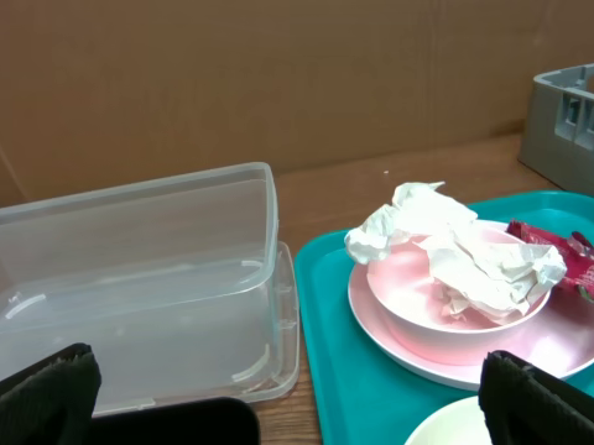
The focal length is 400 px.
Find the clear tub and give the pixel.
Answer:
(116, 284)

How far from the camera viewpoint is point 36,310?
0.41 m

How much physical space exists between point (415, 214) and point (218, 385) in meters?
0.19

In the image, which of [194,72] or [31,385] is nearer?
[31,385]

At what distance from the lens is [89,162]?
614 millimetres

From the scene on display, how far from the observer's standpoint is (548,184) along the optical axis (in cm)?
46.2

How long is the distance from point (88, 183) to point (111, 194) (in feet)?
0.95

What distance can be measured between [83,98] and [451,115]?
529 millimetres

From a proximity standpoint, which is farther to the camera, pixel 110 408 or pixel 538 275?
pixel 110 408

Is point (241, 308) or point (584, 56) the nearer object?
point (241, 308)

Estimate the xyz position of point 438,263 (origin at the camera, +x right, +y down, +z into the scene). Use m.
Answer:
(0.095, 0.028, 0.271)

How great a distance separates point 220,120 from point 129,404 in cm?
40.8

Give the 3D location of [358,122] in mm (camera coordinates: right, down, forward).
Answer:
(90, -145, 590)

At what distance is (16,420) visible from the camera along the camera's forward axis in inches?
2.65

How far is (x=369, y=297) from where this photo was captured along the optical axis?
1.038 feet

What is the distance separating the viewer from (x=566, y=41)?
1.789 feet

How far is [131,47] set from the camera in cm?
53.0

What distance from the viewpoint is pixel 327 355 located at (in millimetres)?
300
